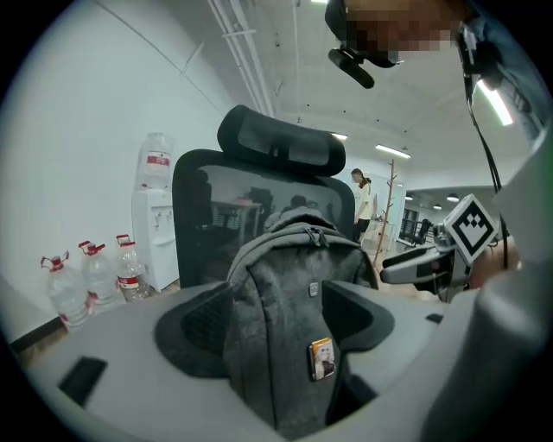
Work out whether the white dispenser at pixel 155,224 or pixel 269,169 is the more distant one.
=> The white dispenser at pixel 155,224
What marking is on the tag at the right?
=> It has a black and white pattern of squares, like a fiducial marker.
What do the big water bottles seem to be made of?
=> Clear plastic
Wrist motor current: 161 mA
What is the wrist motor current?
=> The wrist motor current is 161 mA.
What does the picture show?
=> A dark grey backpack sits on a mesh-backed office chair in a white-walled room, with a water dispenser and large bottles to the left and people in view.
